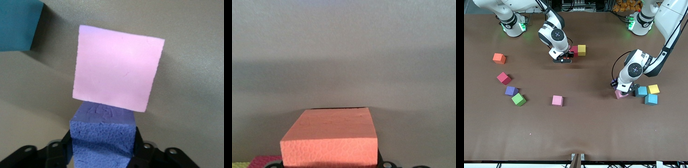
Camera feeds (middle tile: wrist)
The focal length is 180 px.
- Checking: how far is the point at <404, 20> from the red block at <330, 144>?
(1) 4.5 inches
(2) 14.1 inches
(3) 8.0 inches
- 1
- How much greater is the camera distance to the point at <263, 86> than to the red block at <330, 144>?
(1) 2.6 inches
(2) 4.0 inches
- 1
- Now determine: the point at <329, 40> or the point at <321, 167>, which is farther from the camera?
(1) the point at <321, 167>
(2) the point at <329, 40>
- 2
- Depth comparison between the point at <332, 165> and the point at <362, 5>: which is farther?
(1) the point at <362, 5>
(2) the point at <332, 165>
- 1
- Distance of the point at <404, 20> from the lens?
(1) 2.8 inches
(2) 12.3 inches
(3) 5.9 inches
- 3
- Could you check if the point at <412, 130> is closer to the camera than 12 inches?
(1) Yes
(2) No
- 1
